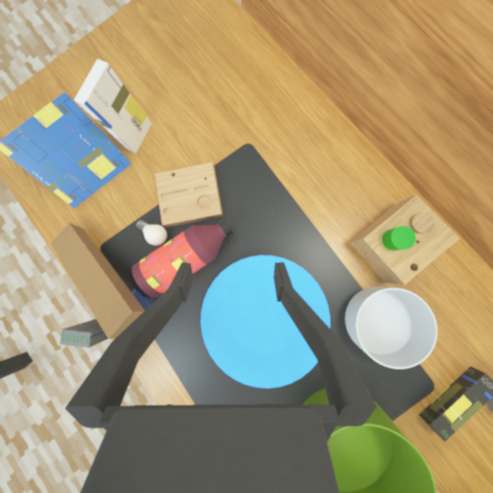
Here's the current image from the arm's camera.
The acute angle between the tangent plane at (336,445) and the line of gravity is 90°.
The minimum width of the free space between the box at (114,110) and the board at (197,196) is 7.4 cm.
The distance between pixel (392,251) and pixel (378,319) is 12.8 cm.
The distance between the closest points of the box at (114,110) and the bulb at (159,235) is 14.8 cm.
